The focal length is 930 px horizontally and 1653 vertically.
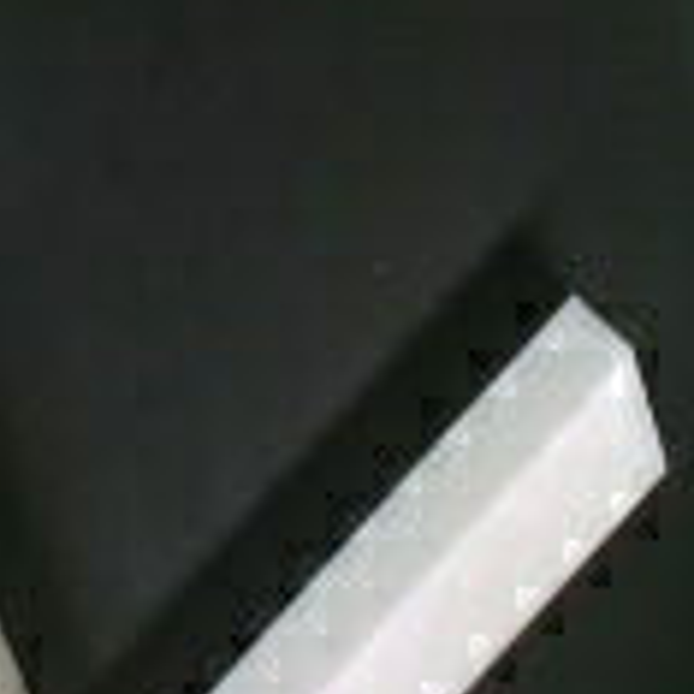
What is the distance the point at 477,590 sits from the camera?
0.224 m

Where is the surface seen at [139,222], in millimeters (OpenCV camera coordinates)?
(-50, -17, 224)

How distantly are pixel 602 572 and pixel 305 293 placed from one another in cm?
9.6

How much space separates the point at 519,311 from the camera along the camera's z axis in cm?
25.0

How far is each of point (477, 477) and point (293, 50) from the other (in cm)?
7.4

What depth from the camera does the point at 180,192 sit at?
0.740 feet

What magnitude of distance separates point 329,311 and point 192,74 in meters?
0.048

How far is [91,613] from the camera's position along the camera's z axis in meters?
0.236

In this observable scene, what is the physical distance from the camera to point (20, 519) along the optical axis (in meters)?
0.229

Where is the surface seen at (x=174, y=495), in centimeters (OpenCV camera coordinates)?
(-4.4, 2.1, 23.7)

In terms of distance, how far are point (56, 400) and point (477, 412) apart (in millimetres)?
107

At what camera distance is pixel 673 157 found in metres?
0.254

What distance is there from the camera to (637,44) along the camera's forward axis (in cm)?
24.7

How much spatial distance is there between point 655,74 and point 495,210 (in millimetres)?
47

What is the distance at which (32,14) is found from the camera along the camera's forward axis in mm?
212

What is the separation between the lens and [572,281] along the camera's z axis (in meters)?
0.252

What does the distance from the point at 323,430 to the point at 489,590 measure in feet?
0.156

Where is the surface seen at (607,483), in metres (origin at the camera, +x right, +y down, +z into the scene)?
(0.061, 0.018, 0.228)
